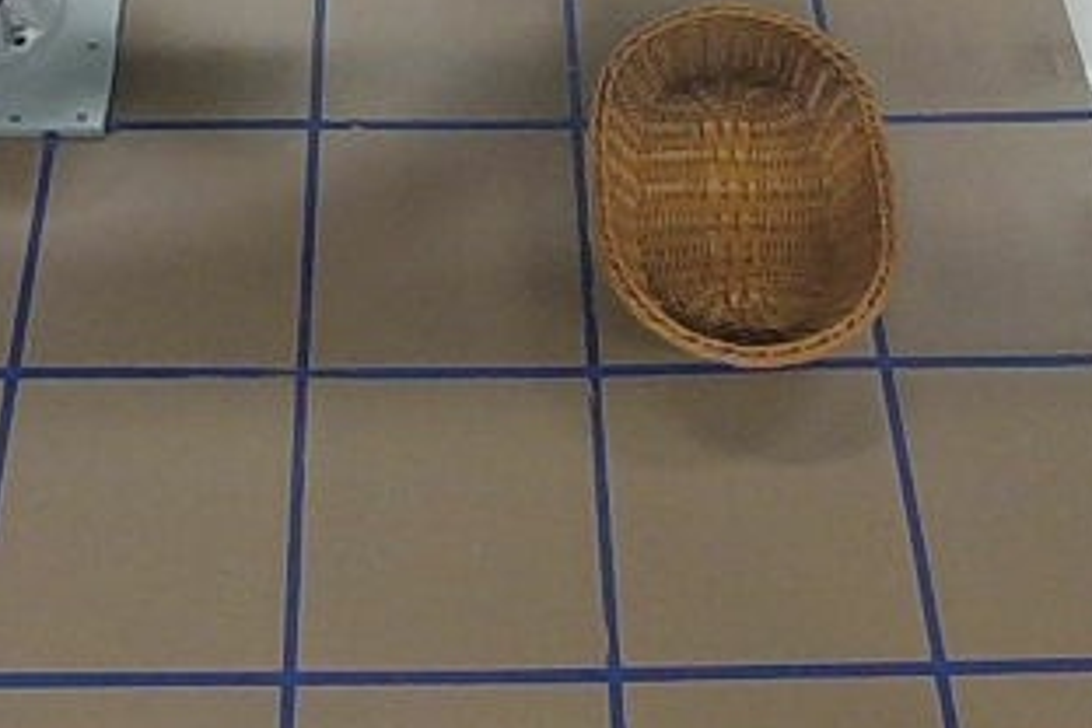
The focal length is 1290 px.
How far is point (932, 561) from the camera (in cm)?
98.0
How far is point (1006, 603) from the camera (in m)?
0.965
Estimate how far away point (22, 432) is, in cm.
103.7
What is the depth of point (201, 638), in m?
0.957
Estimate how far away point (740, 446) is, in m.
1.029
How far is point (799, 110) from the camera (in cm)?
116.1
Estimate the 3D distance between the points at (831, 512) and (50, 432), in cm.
62.0
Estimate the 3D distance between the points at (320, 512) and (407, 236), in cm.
25.2
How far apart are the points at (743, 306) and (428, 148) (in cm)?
31.0
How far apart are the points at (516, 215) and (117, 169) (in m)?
0.360
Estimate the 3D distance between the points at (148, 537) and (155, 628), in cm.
7.0
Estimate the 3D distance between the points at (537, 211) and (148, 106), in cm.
37.2
